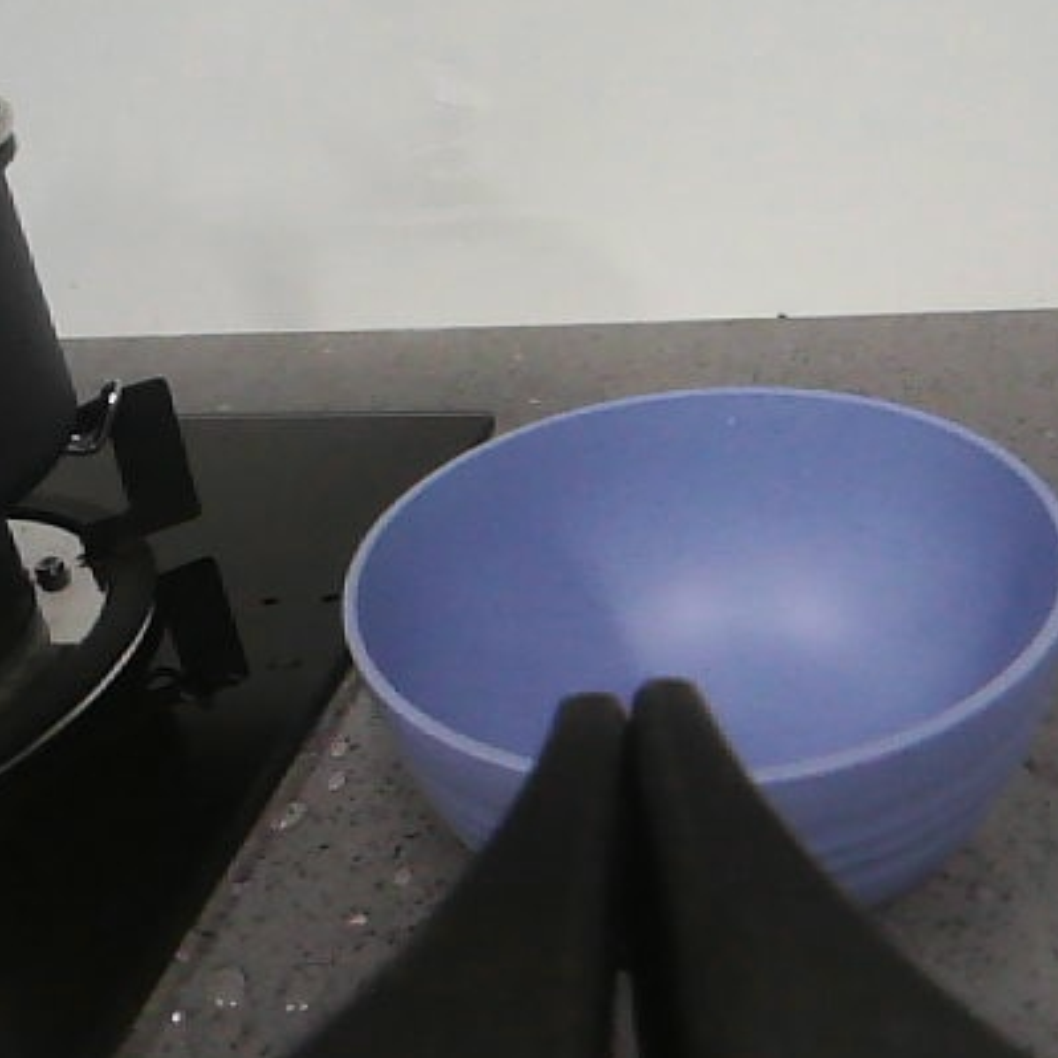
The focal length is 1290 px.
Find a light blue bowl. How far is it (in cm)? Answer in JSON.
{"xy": [852, 566], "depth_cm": 32.9}
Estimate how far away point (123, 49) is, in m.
0.57
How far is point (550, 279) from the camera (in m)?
0.59
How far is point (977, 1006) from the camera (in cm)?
24.9
